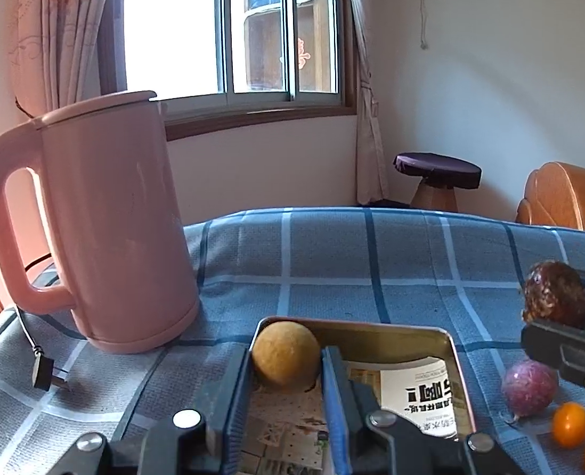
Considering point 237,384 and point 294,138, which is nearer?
point 237,384

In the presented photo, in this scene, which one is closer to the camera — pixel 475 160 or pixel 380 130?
pixel 475 160

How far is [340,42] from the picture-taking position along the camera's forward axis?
1.97 m

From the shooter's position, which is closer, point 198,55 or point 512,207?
point 198,55

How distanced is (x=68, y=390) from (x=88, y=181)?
0.18 m

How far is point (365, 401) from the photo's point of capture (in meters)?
0.09

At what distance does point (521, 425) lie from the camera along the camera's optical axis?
0.17m

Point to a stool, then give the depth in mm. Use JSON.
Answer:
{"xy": [436, 177], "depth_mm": 1884}

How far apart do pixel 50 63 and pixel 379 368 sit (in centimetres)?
92.9

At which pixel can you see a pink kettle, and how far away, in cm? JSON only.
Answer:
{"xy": [108, 225], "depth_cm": 23.2}

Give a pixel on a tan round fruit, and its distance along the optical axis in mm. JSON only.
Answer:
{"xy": [285, 351], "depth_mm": 104}

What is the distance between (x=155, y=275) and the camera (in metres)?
0.27

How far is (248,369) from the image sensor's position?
10.3 cm

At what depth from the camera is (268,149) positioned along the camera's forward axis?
1.54 m

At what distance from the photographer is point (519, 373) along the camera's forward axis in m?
0.18

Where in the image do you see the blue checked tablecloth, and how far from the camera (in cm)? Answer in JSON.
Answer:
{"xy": [375, 257], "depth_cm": 37.9}

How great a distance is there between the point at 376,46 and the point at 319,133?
3.571 feet

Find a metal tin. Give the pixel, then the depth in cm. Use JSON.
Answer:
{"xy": [449, 342], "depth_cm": 21.2}

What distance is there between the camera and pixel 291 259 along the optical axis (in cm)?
38.2

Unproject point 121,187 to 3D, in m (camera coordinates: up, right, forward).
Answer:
(0.043, -0.135, 0.231)

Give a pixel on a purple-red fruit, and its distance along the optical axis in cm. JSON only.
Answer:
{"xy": [529, 387], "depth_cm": 16.9}

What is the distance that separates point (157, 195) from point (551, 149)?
257.8 cm

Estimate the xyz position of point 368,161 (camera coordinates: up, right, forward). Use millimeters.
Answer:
(573, 567, 2345)
